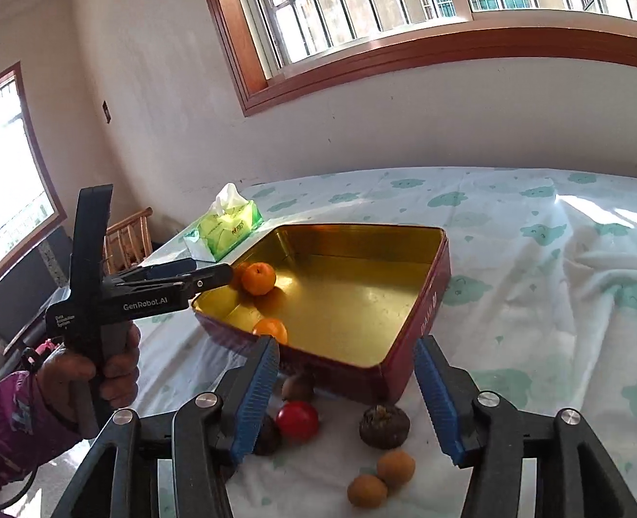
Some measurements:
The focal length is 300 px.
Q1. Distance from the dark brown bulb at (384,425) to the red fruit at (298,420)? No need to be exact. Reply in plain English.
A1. 6 centimetres

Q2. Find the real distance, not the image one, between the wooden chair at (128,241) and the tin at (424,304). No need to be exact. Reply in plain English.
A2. Roughly 148 centimetres in a straight line.

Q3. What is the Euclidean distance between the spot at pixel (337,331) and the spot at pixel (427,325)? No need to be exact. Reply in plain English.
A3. Best guess: 9 centimetres.

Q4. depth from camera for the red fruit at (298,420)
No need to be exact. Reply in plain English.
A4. It's roughly 19 centimetres from the lens.

